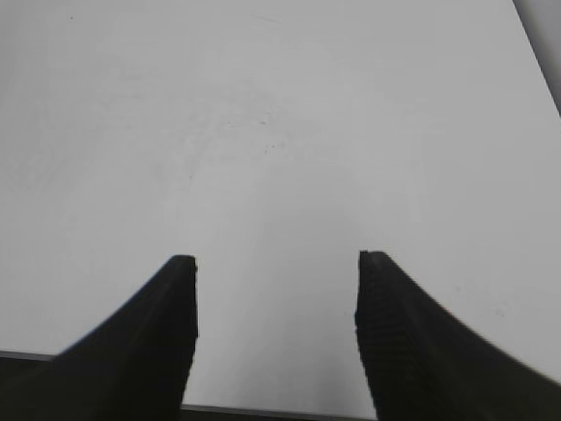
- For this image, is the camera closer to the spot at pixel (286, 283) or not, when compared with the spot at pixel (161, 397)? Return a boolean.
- false
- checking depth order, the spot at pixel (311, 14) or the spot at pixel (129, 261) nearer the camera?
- the spot at pixel (129, 261)
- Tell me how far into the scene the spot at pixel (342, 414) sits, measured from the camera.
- about 32.5 centimeters
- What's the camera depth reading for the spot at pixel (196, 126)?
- about 46.2 centimeters
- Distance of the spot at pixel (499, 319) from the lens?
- about 37.3 centimeters
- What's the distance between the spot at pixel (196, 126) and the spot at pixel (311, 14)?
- about 23.5 centimeters
